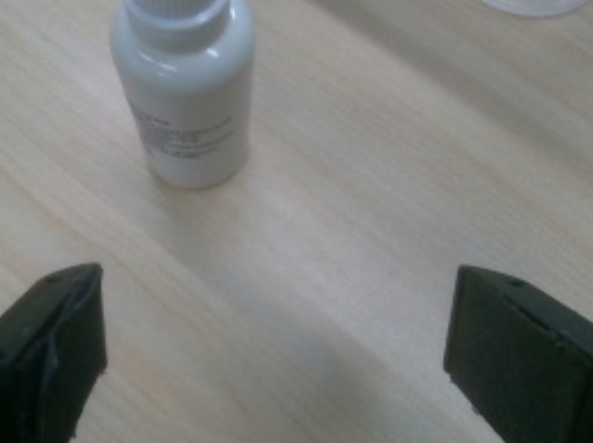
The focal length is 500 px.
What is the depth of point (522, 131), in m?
0.15
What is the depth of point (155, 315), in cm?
13.9
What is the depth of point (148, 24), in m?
0.09
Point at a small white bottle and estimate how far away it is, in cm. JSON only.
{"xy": [185, 24], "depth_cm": 8.9}
